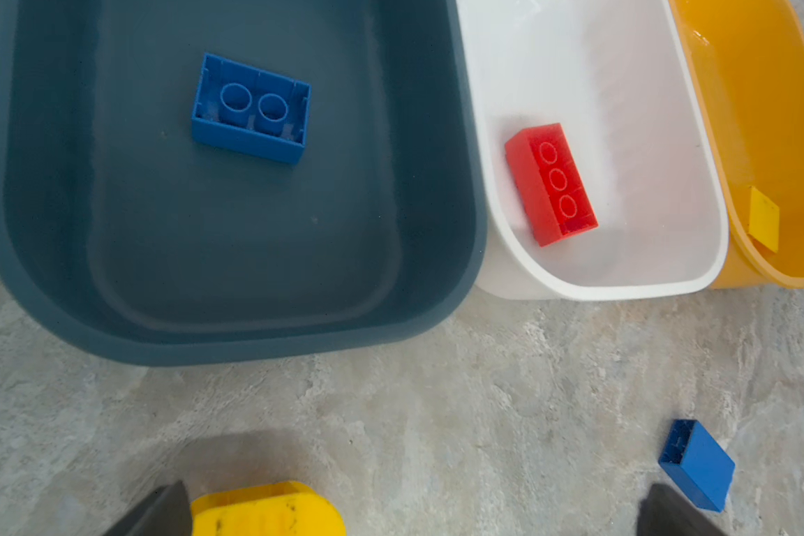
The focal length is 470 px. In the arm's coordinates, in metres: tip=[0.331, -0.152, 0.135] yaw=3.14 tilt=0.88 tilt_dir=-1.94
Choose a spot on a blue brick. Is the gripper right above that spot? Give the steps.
Blue brick: at (251, 107)
Going straight down, the gripper lands at: (293, 464)
Offset right in the picture ~ -0.034 m
Offset up in the picture ~ 0.140 m
Picture right, in the arm's axes = (cos(yaw), sin(yaw)) = (cos(3.14), sin(3.14)) = (-1.000, 0.002)
Picture up, in the arm's axes = (-sin(yaw), cos(yaw)) = (-0.002, -1.000)
Move = offset right * picture right + offset up * picture up = -0.034 * (-1.000, 0.002) + 0.140 * (-0.002, -1.000) = (0.034, -0.140) m
New position = tip + move = (0.331, -0.152) + (0.034, -0.140) = (0.365, -0.292) m
Length of the move = sqrt(0.034**2 + (-0.140)**2) = 0.144 m
Lined up (within 0.02 m)? 0.144 >= 0.02, so no
